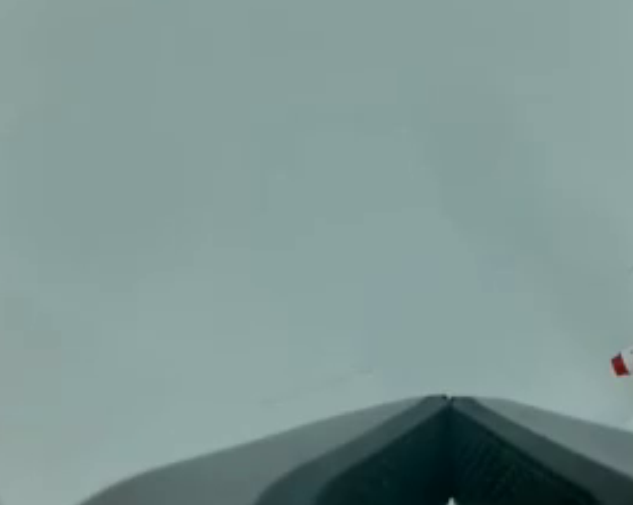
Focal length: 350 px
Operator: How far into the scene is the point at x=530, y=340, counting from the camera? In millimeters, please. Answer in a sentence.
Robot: The point at x=530, y=340 has a depth from the camera of 535 millimeters.
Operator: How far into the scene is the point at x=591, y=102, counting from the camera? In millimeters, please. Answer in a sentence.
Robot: The point at x=591, y=102 has a depth from the camera of 589 millimeters.
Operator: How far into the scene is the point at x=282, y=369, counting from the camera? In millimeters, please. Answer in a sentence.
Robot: The point at x=282, y=369 has a depth from the camera of 479 millimeters.
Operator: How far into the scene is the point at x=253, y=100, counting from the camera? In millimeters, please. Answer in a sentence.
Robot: The point at x=253, y=100 has a depth from the camera of 486 millimeters.
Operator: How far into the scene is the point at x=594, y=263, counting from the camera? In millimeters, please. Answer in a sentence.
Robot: The point at x=594, y=263 has a depth from the camera of 567 millimeters.
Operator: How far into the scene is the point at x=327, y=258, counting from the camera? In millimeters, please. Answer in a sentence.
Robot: The point at x=327, y=258 has a depth from the camera of 494 millimeters.
